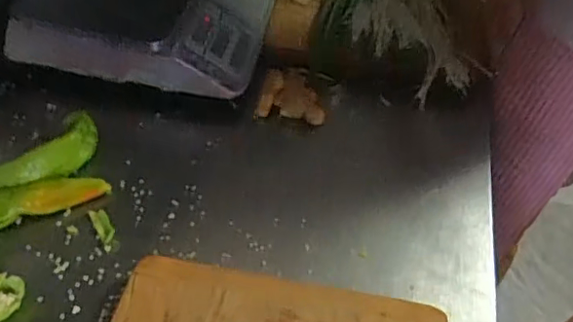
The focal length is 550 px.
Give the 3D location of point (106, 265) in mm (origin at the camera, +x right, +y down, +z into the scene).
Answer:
(-210, 123, 646)

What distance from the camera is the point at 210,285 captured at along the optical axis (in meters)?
0.553

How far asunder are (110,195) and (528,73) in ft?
1.923

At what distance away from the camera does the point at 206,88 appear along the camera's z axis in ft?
2.619

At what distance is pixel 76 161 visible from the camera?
27.51 inches

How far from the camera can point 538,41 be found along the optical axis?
0.733 metres

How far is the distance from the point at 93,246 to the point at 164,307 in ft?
0.568

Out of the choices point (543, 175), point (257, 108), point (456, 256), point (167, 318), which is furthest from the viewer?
point (543, 175)

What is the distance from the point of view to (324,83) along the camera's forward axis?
0.815 m

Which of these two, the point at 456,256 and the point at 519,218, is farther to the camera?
the point at 519,218

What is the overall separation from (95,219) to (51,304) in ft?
0.363

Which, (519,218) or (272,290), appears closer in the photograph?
(272,290)

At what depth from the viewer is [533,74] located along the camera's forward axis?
30.19 inches

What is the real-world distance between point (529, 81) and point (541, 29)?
82 millimetres

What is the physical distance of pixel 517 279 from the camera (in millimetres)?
1467

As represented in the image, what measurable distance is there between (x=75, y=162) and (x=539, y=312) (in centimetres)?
130.0

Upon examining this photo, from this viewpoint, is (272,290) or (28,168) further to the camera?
(28,168)

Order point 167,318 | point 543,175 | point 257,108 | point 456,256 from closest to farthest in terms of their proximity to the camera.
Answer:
point 167,318, point 456,256, point 257,108, point 543,175

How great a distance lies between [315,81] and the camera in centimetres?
81.0

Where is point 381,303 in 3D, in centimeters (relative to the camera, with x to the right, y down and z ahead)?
(9.5, 14.3, 54.9)

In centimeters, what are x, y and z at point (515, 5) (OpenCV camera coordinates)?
(29.7, -20.1, 71.7)

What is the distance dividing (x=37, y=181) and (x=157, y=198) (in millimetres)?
146

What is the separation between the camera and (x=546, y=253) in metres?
1.443
